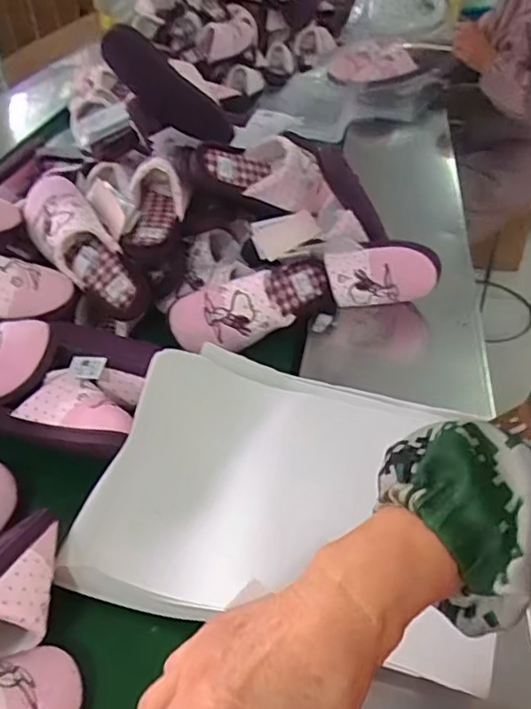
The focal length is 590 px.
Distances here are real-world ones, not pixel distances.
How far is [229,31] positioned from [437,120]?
2.130ft

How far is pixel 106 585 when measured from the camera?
0.555m

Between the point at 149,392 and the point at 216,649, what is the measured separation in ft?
1.373

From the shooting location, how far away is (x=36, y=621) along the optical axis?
483mm

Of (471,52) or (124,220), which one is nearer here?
(124,220)

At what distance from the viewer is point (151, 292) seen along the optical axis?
0.859 metres

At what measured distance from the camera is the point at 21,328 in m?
0.678

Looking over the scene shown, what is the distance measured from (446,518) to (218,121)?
2.532 ft

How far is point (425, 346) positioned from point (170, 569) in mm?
516

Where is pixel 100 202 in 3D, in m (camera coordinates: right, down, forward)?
(-0.237, -0.219, 0.856)

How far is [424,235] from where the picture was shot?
1.870 meters

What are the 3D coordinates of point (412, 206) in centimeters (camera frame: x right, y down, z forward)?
(42.8, -43.1, 175.1)

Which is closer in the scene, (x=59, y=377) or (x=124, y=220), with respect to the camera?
(x=59, y=377)

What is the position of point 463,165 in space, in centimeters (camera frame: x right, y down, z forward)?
(49.9, -47.7, 152.4)

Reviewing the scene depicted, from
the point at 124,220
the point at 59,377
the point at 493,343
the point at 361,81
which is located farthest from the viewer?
the point at 493,343

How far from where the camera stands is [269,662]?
9.93 inches

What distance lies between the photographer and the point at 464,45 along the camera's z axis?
4.540 feet

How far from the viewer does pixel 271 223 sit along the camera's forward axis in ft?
2.868

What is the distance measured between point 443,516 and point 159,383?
17.37 inches

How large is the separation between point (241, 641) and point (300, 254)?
65.1cm

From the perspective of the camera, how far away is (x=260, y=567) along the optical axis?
0.565 m

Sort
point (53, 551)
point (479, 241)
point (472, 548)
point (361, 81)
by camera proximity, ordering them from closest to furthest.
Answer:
point (472, 548), point (53, 551), point (361, 81), point (479, 241)

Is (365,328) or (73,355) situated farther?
(365,328)
